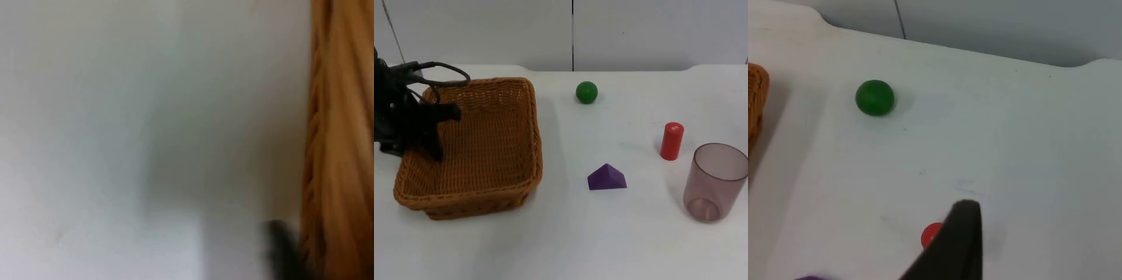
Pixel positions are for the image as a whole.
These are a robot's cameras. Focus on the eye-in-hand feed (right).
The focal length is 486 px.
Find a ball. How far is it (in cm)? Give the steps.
Pixel: (875, 97)
Edge pixels: (854, 98), (895, 98)
Span in pixels = 895 − 854 = 41 px
True span ≈ 4.7 cm
Distance = focal length × true span ÷ span in pixels = 486 × 4.7 ÷ 41 = 55.7 cm
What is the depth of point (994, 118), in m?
0.600
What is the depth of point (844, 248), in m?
0.502
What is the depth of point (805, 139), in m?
0.585
